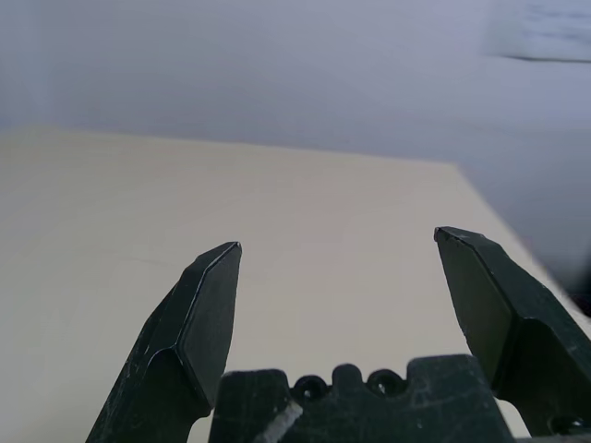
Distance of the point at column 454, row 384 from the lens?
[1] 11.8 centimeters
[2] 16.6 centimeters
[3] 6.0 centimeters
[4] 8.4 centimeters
[3] 6.0 centimeters
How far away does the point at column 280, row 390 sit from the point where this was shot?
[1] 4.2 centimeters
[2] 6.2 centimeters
[2] 6.2 centimeters
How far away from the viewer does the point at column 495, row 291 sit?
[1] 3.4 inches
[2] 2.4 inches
[1] 3.4 inches
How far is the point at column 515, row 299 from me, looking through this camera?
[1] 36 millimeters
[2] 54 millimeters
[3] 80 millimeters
[3] 80 millimeters
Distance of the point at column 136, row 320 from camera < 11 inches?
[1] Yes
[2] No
[2] No
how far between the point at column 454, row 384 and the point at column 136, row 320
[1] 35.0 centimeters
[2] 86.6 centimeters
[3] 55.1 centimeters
[1] 35.0 centimeters
